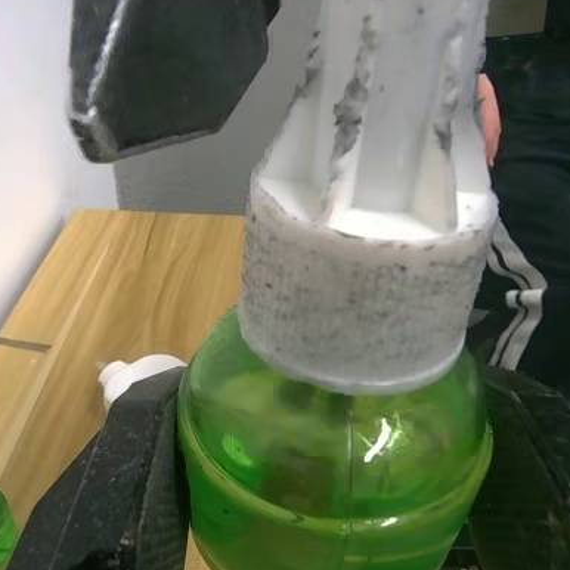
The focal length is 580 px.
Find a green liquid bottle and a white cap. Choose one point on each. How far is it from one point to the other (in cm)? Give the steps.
Green liquid bottle: pixel (334, 499), depth ≈ 6.5 cm
White cap: pixel (372, 213), depth ≈ 5.6 cm
Gap in the image plane ≈ 3.0 cm
Depth gap = 6.5 - 5.6 = 0.9 cm
Straight-line distance = √(gap in the image plane² + depth gap²) = √(3.0² + 0.9²) = 3.1 cm
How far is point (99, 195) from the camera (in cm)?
67.7
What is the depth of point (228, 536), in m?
0.072
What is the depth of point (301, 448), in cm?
6.4
